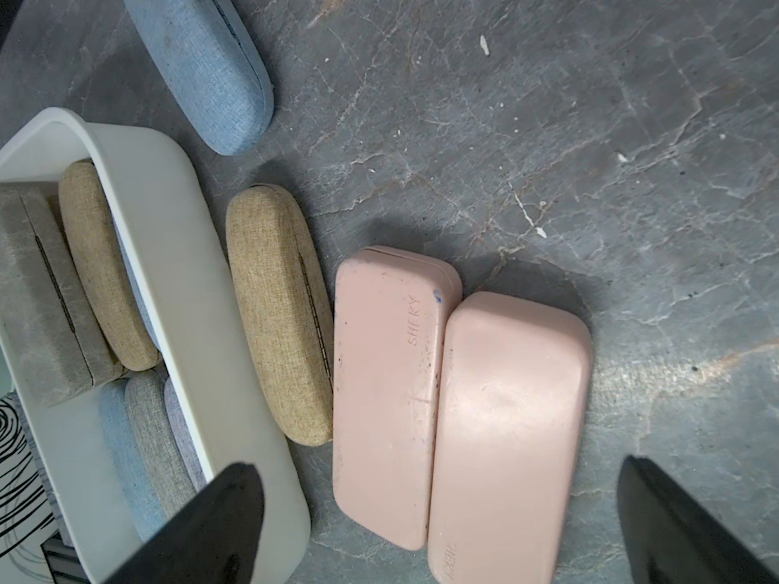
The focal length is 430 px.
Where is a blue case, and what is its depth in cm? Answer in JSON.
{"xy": [188, 22], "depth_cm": 25.1}
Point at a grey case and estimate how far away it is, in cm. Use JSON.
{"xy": [55, 345], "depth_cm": 33.0}
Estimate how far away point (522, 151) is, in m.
0.211
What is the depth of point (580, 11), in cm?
18.8
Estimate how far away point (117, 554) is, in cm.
39.6
